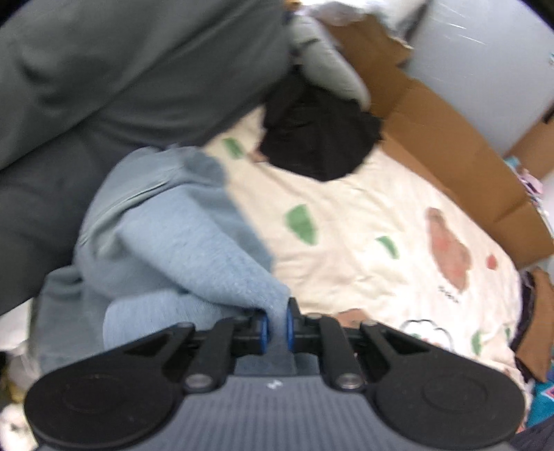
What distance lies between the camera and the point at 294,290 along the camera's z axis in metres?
0.407

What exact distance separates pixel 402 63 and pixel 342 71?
0.298m

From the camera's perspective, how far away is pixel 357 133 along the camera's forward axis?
1.718ft

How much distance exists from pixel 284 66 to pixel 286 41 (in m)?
0.058

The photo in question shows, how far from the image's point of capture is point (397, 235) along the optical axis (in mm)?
514

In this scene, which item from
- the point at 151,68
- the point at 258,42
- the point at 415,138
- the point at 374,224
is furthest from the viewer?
the point at 415,138

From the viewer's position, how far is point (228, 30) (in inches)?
12.22

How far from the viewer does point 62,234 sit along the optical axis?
25.5 cm

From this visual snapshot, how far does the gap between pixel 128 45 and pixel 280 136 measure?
0.342 metres

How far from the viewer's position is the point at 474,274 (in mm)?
545

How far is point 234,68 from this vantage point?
379mm

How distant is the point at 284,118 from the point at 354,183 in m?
0.205

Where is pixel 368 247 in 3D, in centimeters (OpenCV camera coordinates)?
(18.1, 1.4, 47.8)

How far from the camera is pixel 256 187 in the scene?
1.520 feet

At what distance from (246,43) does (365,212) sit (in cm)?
41.2

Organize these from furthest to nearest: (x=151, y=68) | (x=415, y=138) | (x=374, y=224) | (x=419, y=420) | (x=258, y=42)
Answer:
1. (x=415, y=138)
2. (x=374, y=224)
3. (x=258, y=42)
4. (x=151, y=68)
5. (x=419, y=420)

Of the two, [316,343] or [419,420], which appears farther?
[316,343]

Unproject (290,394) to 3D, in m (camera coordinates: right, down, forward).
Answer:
(0.004, 0.038, 0.055)

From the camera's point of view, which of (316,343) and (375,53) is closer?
(316,343)

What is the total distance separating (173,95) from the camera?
32.0cm

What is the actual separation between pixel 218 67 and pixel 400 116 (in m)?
0.570

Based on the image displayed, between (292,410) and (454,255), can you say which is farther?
(454,255)

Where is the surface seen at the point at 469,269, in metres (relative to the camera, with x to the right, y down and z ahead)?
(0.527, 0.078, 0.547)
